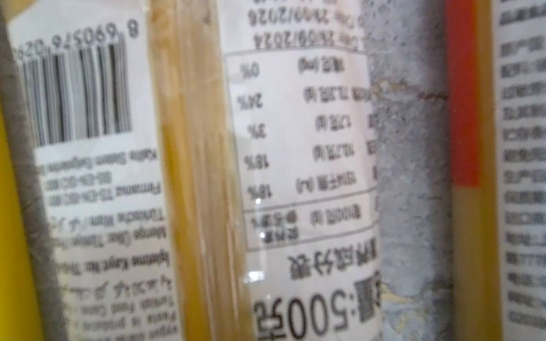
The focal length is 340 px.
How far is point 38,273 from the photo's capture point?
89mm

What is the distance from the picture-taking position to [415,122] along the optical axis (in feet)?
0.343

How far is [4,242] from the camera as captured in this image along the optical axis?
0.079 metres

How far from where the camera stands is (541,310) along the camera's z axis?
0.082m

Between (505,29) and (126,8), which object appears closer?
(126,8)

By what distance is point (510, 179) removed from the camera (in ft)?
0.272

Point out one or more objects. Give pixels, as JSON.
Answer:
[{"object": "dark-blue-ended bag", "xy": [189, 200]}]

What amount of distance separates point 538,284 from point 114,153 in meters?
0.095

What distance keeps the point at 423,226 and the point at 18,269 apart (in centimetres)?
11.5

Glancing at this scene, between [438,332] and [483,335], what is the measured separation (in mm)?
17

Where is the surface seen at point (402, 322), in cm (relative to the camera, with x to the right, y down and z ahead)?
(3.8, 4.3, 10.4)

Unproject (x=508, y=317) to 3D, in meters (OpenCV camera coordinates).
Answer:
(0.055, 0.033, 0.085)

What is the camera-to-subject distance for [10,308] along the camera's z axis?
0.078 m

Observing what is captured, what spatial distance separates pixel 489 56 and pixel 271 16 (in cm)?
5.5

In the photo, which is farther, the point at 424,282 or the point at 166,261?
the point at 424,282

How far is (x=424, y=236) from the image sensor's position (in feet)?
0.344

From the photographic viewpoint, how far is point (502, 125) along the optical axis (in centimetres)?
8.4

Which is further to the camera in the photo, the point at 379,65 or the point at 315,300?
the point at 379,65
